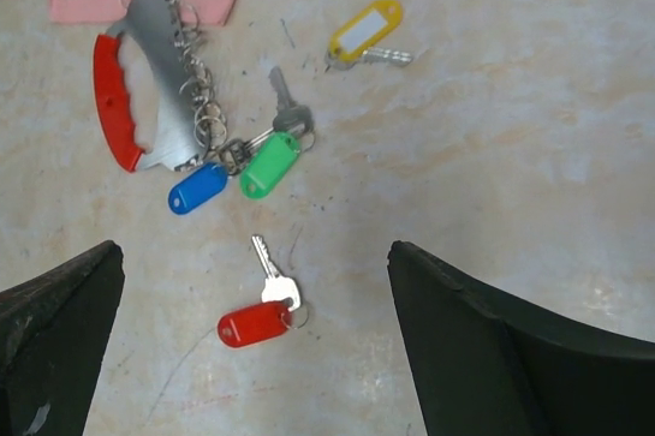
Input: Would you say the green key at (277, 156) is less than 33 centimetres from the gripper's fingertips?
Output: Yes
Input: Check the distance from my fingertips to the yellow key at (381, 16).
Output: Approx. 19.5 centimetres
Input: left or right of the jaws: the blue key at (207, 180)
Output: Left
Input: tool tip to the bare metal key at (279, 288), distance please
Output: Approx. 14.3 centimetres
